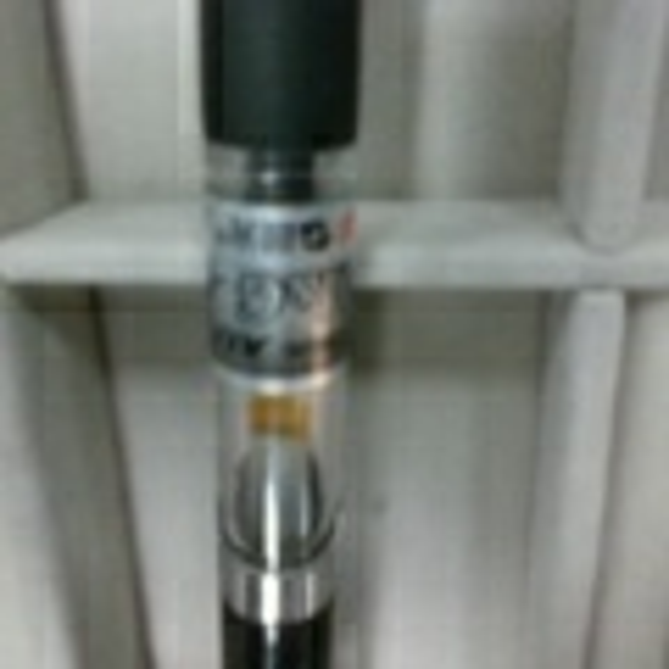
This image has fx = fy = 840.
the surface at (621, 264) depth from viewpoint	0.071m.
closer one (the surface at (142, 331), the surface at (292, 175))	The surface at (292, 175).
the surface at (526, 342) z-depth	0.094m.
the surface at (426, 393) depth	0.098m.
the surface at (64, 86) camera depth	0.088m.
